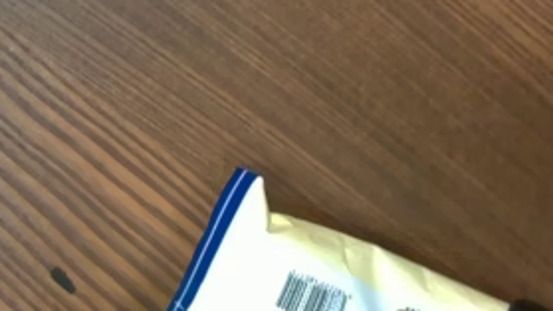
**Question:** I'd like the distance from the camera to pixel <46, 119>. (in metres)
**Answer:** 0.249m

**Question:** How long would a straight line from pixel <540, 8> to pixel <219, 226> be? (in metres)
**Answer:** 0.163m

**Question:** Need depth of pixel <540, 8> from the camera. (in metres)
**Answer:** 0.285m

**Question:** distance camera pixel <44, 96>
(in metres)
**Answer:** 0.247m

